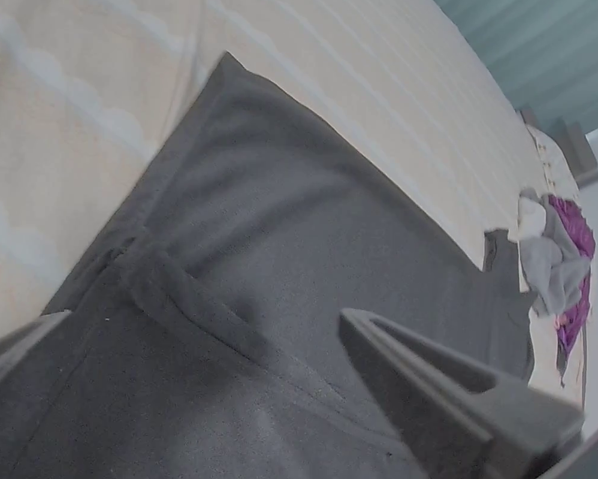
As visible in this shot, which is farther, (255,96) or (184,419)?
(255,96)

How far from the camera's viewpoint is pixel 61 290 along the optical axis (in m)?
0.105

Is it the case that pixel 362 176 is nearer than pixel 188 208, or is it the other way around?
pixel 188 208

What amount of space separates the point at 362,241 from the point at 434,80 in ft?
1.349

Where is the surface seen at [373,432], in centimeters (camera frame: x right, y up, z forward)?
(5.6, -13.3, 20.9)

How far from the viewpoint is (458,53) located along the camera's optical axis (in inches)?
29.65

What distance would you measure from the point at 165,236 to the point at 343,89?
22.4 centimetres

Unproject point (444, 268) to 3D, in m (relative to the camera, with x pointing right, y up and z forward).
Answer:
(0.146, -0.033, 0.317)

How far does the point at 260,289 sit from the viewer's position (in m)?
0.168

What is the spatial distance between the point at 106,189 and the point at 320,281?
0.134 m

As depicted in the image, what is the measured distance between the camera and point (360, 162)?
0.833 feet

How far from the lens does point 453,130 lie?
1.510 ft

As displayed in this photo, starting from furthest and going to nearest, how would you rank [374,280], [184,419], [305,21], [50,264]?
[305,21], [374,280], [184,419], [50,264]

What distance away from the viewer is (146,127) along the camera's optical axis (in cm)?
14.3

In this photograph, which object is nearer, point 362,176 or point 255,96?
point 255,96

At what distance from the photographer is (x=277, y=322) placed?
0.562 feet

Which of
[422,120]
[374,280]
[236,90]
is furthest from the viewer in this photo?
[422,120]

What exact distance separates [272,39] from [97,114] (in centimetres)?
17.0

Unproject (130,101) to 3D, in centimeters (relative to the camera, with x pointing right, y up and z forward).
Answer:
(-8.9, 7.3, 13.9)

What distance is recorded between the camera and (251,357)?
15.7cm

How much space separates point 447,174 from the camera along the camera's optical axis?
38.8 centimetres

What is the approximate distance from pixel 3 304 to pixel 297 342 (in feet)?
0.481

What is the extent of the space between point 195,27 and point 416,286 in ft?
0.884
